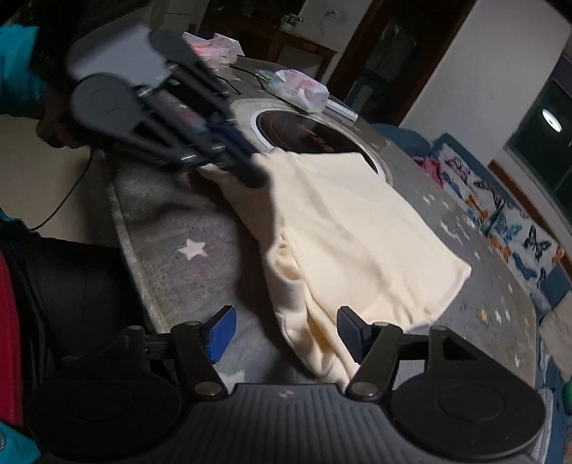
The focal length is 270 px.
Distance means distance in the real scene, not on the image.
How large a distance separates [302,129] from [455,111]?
6.082 ft

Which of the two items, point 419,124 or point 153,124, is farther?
point 419,124

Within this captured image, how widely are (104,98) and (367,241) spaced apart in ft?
0.908

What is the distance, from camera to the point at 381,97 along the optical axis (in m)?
3.141

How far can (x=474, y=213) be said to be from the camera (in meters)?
1.414

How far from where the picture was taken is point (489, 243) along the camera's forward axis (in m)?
0.524

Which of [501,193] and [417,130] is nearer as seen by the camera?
[501,193]

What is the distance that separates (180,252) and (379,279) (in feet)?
0.565

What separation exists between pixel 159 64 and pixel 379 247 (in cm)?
27.6

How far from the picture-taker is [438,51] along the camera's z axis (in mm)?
1403

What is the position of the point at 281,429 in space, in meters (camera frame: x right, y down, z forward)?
(-0.001, 0.036, 0.043)

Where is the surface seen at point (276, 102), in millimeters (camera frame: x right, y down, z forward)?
(-21, -312, 512)

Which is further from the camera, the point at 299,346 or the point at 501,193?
the point at 501,193

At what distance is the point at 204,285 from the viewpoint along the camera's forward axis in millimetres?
187

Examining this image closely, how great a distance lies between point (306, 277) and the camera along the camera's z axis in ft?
0.699

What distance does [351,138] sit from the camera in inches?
21.13

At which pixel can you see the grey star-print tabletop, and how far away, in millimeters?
(186,228), 213 millimeters

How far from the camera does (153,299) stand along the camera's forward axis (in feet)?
0.537

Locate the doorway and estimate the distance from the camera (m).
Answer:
(400, 60), 2.929 m
